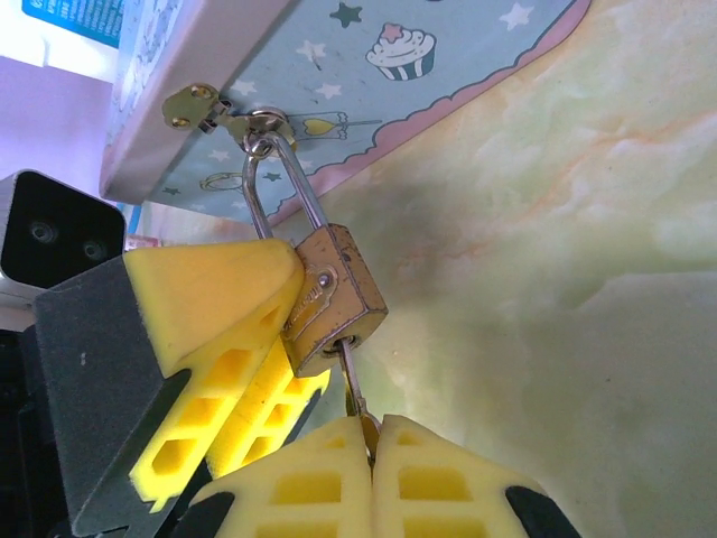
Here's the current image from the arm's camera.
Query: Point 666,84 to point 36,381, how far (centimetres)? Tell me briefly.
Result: Point 666,84 and point 36,381 sit about 16.0 centimeters from each other.
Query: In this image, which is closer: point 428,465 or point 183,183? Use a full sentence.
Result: In this photo, of point 428,465 and point 183,183, the one closer to the camera is point 428,465.
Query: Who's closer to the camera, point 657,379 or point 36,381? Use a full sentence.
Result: Point 657,379 and point 36,381 differ in depth, and the closer of them is point 657,379.
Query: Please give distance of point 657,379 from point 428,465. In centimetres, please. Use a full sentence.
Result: The actual distance between point 657,379 and point 428,465 is close to 4.6 centimeters.
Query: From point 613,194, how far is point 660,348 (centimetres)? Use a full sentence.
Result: In the real scene, point 613,194 and point 660,348 are separated by 3.2 centimeters, point to point.
